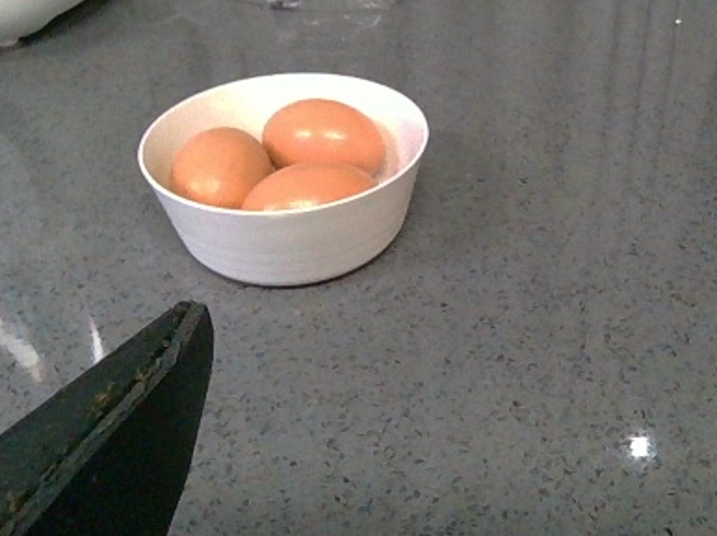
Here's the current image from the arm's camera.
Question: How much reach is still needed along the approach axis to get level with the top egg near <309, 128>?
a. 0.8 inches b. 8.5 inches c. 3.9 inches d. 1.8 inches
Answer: b

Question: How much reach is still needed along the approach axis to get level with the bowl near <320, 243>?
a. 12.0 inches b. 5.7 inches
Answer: b

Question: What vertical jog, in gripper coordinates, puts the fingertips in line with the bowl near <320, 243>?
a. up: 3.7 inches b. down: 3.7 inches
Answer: b

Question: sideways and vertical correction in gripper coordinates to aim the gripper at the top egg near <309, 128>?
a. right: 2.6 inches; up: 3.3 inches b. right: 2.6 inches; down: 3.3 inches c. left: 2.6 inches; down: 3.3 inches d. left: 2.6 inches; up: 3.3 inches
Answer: c

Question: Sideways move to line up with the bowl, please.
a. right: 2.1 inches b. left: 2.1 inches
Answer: b

